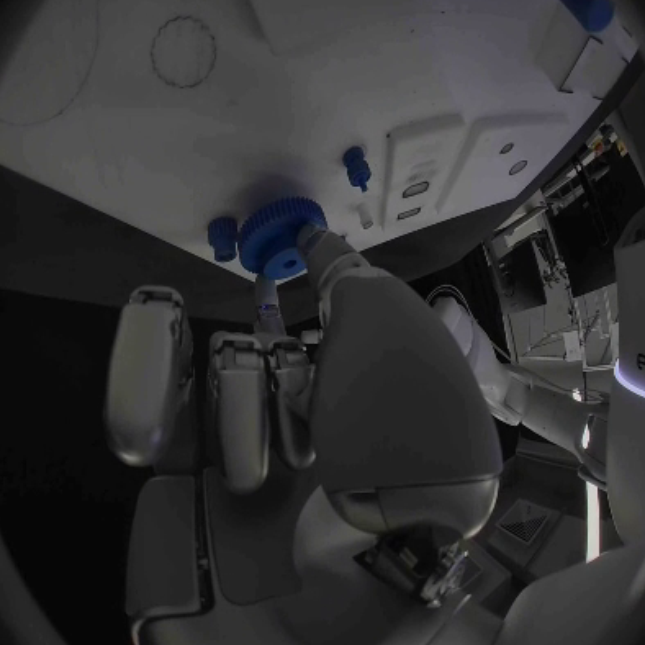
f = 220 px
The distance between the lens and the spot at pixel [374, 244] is 27.4 centimetres.
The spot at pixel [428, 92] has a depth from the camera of 8.3 centimetres.
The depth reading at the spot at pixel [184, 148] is 7.7 centimetres.
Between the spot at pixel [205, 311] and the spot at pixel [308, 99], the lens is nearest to the spot at pixel [308, 99].
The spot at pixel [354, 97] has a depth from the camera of 8.3 centimetres.
